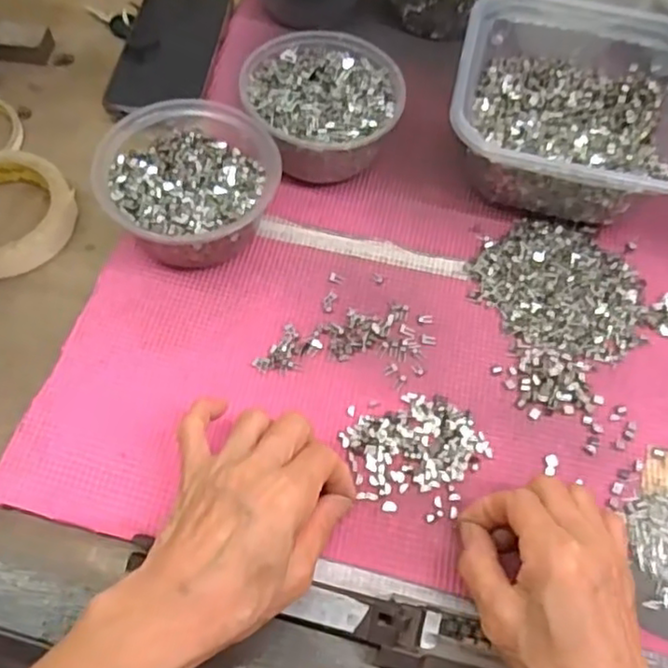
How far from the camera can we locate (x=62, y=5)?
23.07 inches

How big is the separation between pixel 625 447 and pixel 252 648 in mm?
247

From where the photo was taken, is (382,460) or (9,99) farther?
(9,99)

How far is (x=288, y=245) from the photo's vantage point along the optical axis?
46.7cm

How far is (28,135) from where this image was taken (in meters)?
0.516

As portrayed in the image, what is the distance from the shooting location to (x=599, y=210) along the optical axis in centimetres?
46.7

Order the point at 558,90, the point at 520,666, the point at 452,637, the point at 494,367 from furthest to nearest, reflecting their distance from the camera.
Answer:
the point at 558,90 → the point at 494,367 → the point at 452,637 → the point at 520,666

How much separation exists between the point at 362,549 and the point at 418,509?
0.039m

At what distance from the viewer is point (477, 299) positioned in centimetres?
45.2

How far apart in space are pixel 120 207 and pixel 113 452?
0.488 feet

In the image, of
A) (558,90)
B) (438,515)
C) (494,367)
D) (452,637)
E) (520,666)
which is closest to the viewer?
(520,666)

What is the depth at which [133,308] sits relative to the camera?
43.7cm

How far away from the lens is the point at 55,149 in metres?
0.509

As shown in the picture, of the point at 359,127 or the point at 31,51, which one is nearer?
the point at 359,127

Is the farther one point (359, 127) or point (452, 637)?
point (359, 127)

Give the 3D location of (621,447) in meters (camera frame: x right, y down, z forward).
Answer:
(0.175, 0.069, 0.404)

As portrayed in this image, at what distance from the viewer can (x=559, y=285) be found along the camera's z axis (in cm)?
45.1

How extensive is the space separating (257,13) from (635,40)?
0.317m

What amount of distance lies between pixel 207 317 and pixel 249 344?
0.112ft

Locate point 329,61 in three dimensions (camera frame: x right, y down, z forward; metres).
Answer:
(-0.003, -0.202, 0.492)

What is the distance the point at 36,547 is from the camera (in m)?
0.371

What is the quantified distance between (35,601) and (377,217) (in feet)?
1.068

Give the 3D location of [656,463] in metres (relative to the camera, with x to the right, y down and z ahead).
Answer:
(0.195, 0.078, 0.401)
